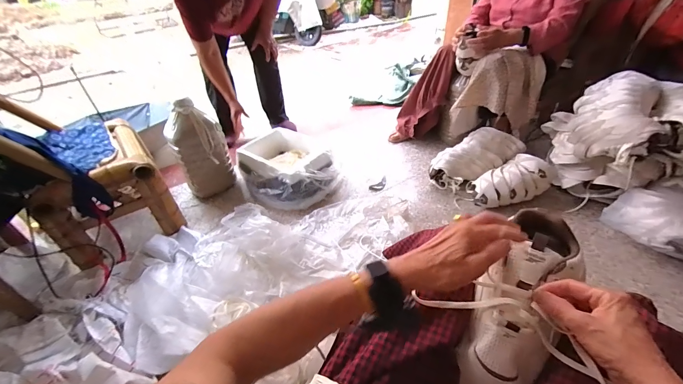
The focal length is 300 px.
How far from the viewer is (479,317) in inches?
16.01

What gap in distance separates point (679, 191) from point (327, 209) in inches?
43.22

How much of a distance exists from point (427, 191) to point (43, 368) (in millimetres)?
1253

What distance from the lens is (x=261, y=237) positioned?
36.52 inches

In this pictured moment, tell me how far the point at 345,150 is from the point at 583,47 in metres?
1.175

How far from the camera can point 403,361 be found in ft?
1.200

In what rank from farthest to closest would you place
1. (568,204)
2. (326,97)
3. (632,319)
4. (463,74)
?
(326,97)
(463,74)
(568,204)
(632,319)

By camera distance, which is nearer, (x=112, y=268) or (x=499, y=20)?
(x=112, y=268)

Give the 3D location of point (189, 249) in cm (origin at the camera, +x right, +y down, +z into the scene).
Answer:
(-52.6, 19.9, 102.7)

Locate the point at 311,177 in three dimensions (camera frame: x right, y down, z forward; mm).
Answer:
(-117, -56, 1140)

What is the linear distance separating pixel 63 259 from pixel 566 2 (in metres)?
2.039

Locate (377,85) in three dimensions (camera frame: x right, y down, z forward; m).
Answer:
(0.232, -0.694, 1.943)

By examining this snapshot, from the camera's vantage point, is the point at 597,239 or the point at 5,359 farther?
the point at 597,239

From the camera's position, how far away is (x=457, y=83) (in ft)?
4.250

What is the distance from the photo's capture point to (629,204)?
92.8 centimetres

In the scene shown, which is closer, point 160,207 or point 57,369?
point 57,369

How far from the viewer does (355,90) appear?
1925 mm

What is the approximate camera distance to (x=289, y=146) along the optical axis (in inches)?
57.41

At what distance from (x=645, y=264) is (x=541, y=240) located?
82.5 centimetres

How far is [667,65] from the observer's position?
1381 millimetres

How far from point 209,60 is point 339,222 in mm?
840

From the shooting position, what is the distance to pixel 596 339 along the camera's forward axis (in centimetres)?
28.8

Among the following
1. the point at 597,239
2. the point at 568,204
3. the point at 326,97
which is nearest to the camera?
the point at 597,239
